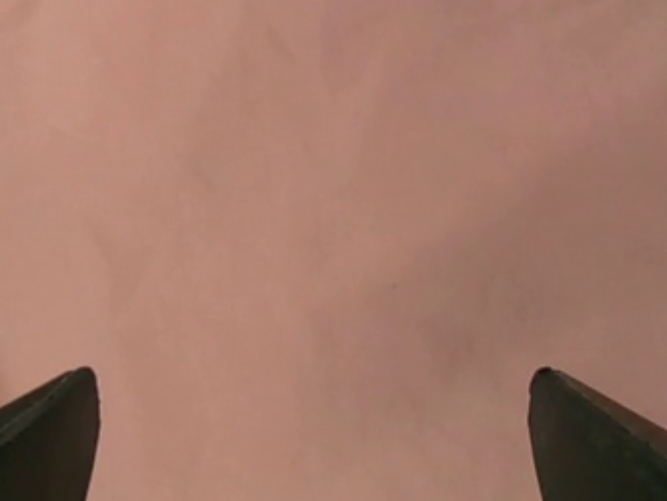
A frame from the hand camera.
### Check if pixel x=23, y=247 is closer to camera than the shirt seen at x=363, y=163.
Nope.

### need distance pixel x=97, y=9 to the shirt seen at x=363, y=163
12 centimeters.

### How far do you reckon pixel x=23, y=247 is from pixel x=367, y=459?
17 centimeters.

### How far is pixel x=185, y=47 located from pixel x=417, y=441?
17 centimeters.

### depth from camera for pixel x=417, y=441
29 centimeters.

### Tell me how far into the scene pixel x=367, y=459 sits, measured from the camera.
29 centimeters.

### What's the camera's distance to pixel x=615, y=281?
26 centimeters.

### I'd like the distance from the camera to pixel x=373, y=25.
27 centimeters.

